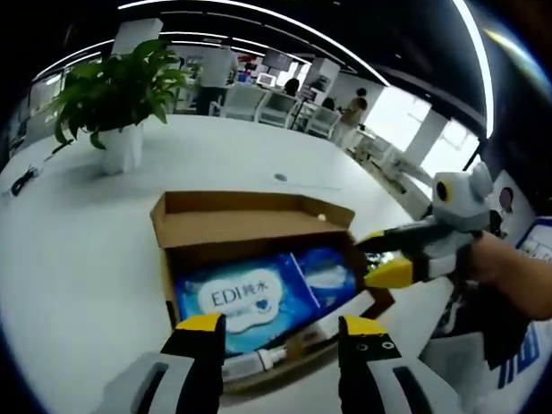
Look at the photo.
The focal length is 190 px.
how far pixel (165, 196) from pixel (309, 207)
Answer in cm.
30.0 centimetres

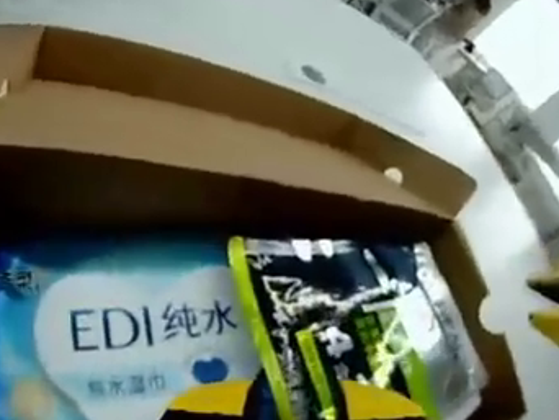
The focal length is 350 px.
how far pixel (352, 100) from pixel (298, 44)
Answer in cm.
12.6 centimetres

